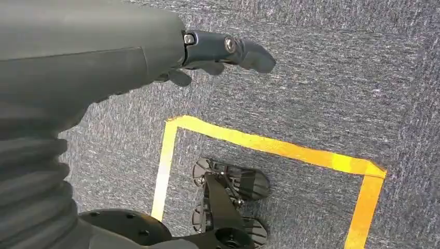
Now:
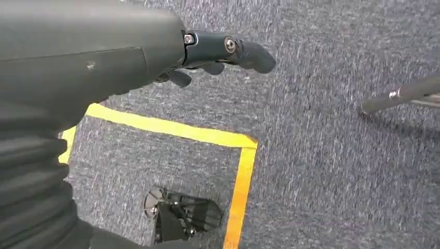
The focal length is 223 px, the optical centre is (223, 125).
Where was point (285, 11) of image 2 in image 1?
out of view
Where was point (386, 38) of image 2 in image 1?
out of view
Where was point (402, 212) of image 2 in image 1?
out of view
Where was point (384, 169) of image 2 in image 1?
out of view
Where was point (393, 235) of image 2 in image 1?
out of view
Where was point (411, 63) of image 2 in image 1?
out of view
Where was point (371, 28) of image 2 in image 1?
out of view
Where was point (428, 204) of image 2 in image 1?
out of view
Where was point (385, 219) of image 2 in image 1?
out of view
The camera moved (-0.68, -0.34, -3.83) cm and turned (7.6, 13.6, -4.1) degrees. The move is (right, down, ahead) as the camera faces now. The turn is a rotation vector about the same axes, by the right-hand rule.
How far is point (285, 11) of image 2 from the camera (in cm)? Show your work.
In image 1: out of view, so can't triangulate
Depth by eye ≈ 39.8 cm
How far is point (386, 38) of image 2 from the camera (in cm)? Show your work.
In image 1: out of view, so can't triangulate
Depth by eye ≈ 38.7 cm
